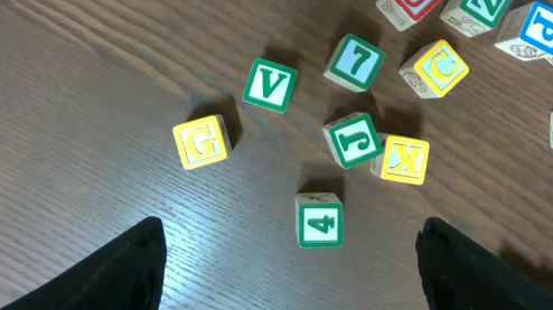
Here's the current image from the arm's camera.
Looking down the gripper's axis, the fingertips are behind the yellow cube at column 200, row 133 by 0.14 metres.
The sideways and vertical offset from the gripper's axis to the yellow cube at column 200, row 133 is 0.06 metres left and 0.05 metres down.
